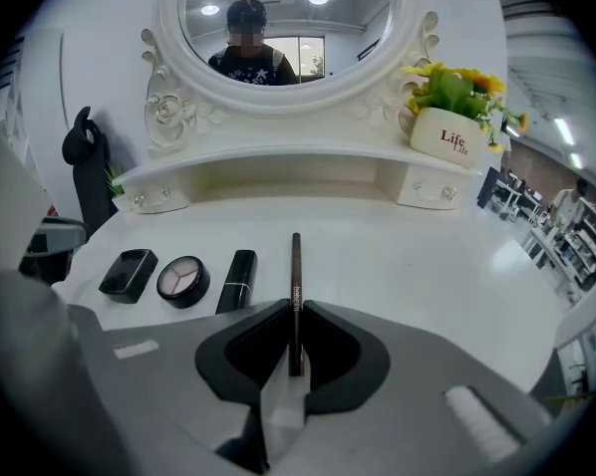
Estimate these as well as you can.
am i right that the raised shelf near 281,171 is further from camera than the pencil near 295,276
Yes.

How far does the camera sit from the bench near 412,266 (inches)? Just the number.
5.4

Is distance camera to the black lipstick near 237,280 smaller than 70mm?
No.

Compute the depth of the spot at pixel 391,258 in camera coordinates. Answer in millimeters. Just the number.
148

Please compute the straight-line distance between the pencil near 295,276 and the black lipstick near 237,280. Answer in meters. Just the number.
0.048

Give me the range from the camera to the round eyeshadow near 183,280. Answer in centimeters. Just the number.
11.2

